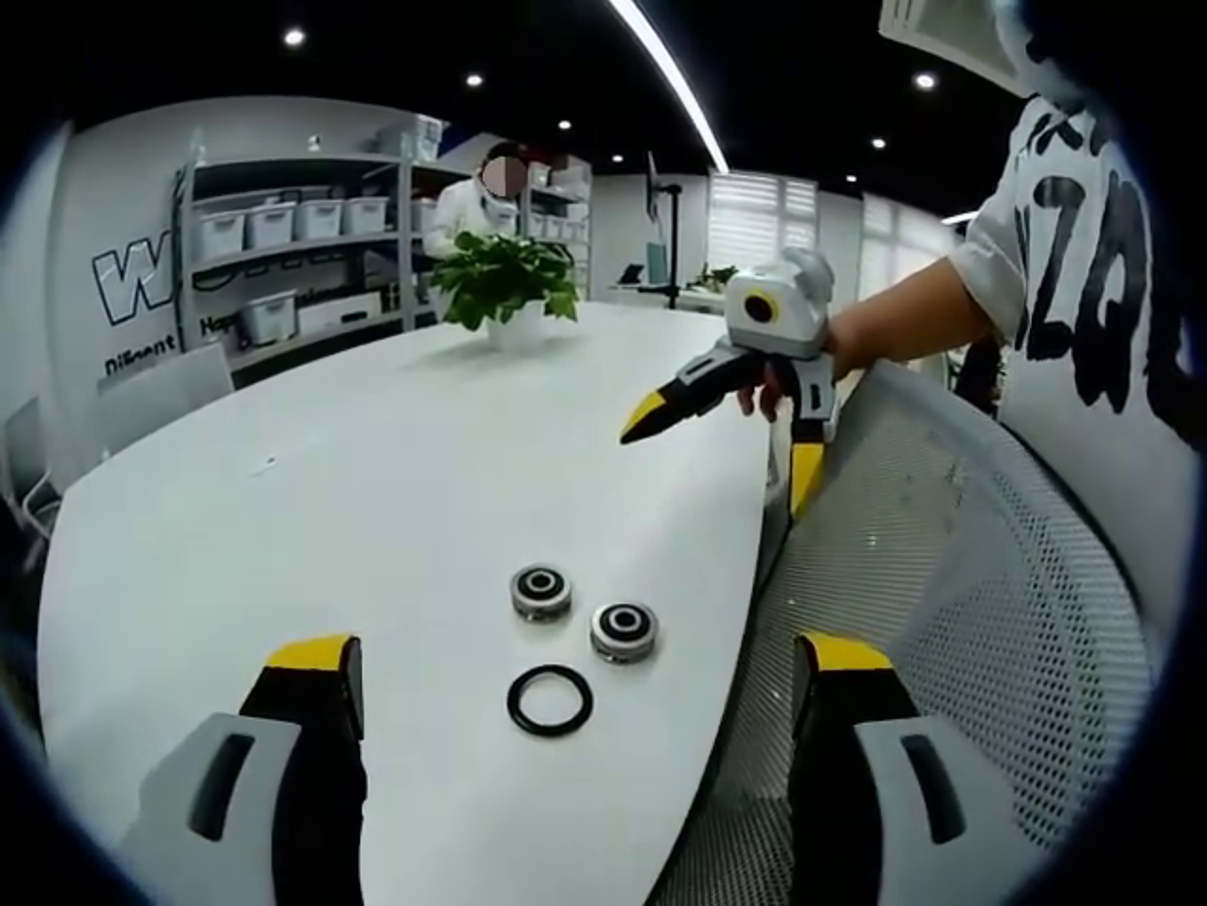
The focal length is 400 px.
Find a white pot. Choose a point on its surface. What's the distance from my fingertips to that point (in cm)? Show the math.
Where the fingertips would meet: pixel (605, 648), depth ~ 11.6 cm
White pot: pixel (521, 331), depth ~ 92.1 cm
Forward = object depth - fingertip depth = 92.1 - 11.6 = 80.5 cm
Right of the fingertips ~ -17.9 cm
Down from the fingertips ~ -37.2 cm
Distance = sqrt(forward**2 + right**2 + down**2) = sqrt(80.5**2 + (-17.9)**2 + (-37.2)**2) = 90.5 cm
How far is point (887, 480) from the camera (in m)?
0.239
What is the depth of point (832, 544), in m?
0.268
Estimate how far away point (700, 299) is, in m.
3.164
